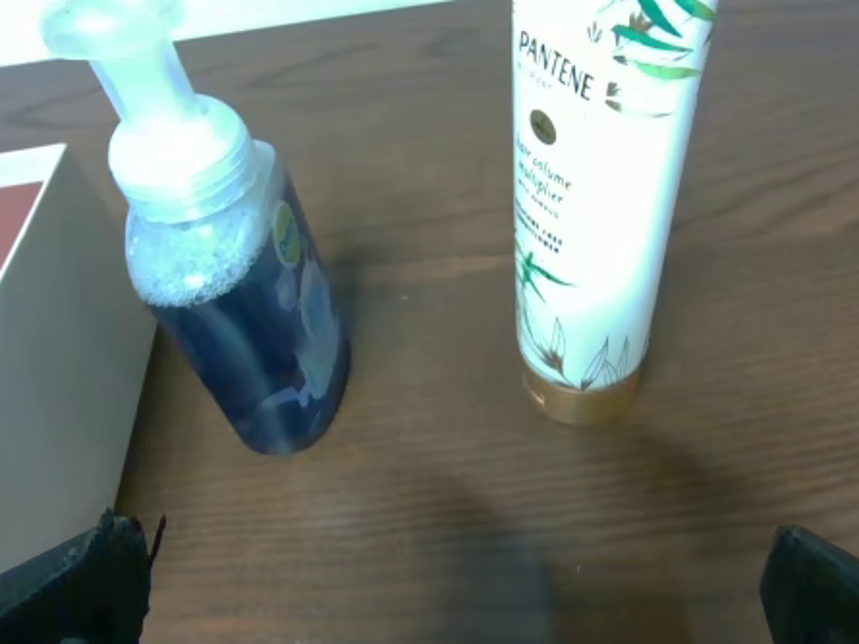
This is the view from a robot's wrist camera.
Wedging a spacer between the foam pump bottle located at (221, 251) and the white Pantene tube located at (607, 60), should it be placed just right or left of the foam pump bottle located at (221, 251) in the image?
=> Right.
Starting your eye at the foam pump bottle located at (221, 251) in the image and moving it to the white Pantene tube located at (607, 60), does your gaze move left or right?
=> Right.
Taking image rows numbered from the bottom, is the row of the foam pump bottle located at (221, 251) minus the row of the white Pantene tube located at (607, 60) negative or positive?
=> Negative.
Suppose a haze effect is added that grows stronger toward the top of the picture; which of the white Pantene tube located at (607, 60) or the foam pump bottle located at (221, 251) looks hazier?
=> The white Pantene tube.
